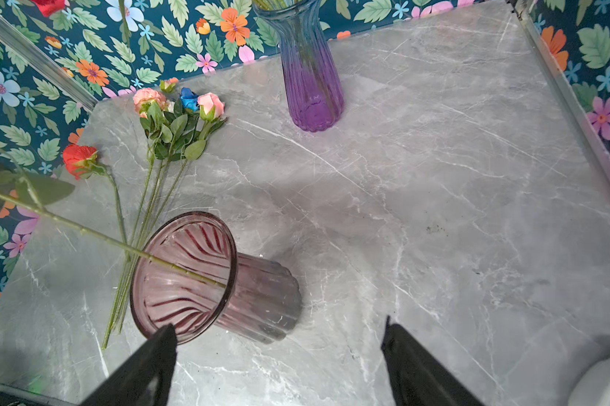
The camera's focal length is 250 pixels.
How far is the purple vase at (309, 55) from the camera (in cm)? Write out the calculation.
True size ≈ 20.5 cm
Edges: (292, 4), (333, 124)
Size in the image = sqrt((333 - 292)^2 + (124 - 4)^2) = 127 px
Depth = focal length * true size / size in the image = 250 * 20.5 / 127 = 40.4 cm
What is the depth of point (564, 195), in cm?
31.4
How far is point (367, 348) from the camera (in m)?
0.312
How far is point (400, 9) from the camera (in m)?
0.541
